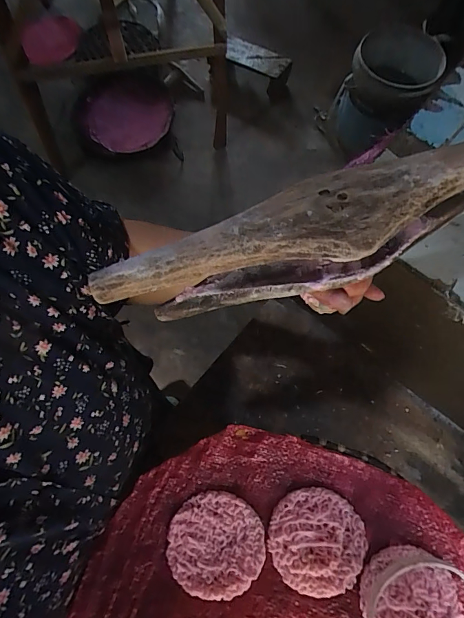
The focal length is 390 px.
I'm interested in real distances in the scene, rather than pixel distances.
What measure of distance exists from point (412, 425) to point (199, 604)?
1.284 ft

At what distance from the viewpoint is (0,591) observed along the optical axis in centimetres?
23.9

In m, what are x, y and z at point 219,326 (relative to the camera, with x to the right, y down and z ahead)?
(-0.042, 0.062, 1.361)

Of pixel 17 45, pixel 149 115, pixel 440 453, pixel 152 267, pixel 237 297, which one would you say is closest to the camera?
pixel 152 267

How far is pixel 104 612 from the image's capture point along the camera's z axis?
0.30 metres

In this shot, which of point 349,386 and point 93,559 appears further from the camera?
point 349,386

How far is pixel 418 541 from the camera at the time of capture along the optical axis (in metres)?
0.33

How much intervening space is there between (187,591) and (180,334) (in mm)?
1082

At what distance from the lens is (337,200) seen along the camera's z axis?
0.24 m

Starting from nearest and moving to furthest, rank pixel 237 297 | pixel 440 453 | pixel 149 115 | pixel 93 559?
pixel 237 297, pixel 93 559, pixel 440 453, pixel 149 115

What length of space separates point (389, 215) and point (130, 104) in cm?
169.0

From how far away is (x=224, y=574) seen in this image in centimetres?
31.4

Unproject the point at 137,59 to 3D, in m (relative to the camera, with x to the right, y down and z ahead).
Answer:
(-0.283, -0.746, 1.156)

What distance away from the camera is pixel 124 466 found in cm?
32.8

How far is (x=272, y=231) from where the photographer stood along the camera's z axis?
237mm

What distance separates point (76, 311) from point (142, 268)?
0.06 m

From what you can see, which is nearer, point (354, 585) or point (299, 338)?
point (354, 585)

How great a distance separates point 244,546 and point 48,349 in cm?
22.6

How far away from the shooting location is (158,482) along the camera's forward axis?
1.096 feet

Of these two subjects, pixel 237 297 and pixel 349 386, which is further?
pixel 349 386

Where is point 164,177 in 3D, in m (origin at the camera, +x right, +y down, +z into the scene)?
(-0.289, -0.562, 1.648)

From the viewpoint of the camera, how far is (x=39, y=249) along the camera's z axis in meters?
0.24

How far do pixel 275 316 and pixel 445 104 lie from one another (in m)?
0.35
